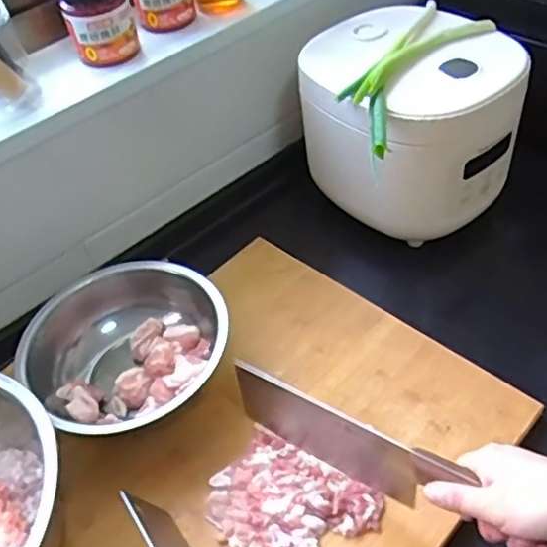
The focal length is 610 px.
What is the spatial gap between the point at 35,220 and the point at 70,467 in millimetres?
267

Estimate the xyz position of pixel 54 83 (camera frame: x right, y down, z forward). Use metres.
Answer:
(-0.231, -0.200, 0.657)

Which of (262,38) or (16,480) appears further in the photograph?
(262,38)

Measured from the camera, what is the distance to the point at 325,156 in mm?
734

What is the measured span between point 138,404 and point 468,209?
0.421m

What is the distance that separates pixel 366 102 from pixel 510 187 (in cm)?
37.0

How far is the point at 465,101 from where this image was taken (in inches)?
24.39

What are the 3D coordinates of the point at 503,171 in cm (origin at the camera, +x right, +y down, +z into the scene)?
(26.3, -11.6, 69.2)

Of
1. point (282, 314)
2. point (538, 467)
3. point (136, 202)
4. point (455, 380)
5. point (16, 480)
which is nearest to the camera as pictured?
point (538, 467)

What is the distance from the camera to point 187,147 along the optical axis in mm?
787

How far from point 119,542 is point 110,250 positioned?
0.339m

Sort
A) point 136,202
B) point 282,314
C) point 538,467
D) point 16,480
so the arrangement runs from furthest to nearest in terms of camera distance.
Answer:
point 136,202 → point 282,314 → point 16,480 → point 538,467

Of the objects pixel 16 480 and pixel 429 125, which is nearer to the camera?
pixel 16 480

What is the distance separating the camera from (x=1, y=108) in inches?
25.21

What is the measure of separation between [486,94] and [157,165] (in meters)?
0.392

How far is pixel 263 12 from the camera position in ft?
2.330

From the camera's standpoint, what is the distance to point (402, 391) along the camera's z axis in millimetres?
592

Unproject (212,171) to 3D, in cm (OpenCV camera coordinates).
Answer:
(-8.3, -13.8, 84.0)

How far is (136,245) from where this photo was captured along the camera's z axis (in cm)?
78.3

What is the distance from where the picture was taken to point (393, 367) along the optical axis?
61.3 centimetres

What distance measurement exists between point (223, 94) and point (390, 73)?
0.740 ft

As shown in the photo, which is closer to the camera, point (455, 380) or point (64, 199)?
point (455, 380)

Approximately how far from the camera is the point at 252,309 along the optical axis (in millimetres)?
681
